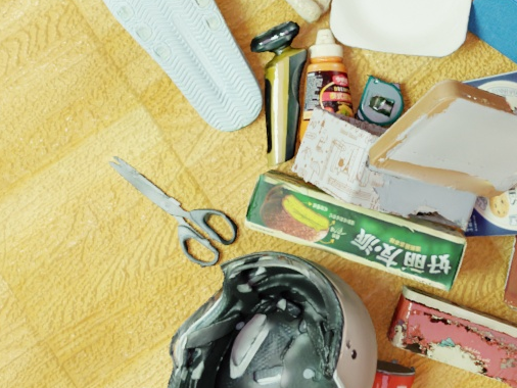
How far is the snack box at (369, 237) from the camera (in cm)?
105.8
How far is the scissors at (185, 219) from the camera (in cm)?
110.8
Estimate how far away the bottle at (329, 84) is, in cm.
109.4
